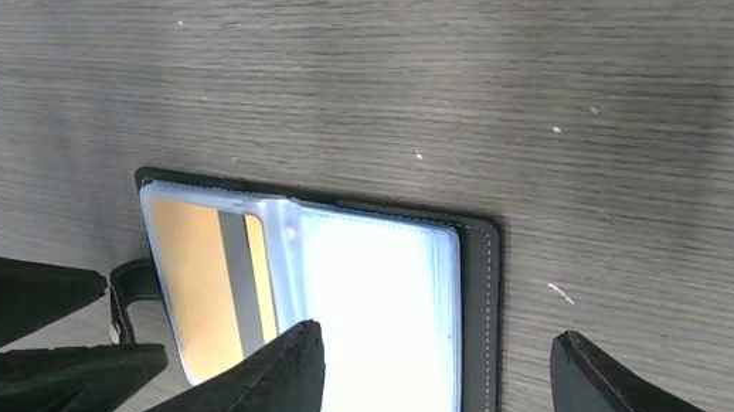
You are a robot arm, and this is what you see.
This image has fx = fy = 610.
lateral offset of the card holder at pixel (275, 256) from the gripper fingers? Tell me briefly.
Approximately 0.061 m left.
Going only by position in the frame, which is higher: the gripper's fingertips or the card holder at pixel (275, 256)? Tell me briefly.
In the frame, the card holder at pixel (275, 256) appears higher than the gripper's fingertips.
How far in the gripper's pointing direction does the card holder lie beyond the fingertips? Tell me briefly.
0.066 m.
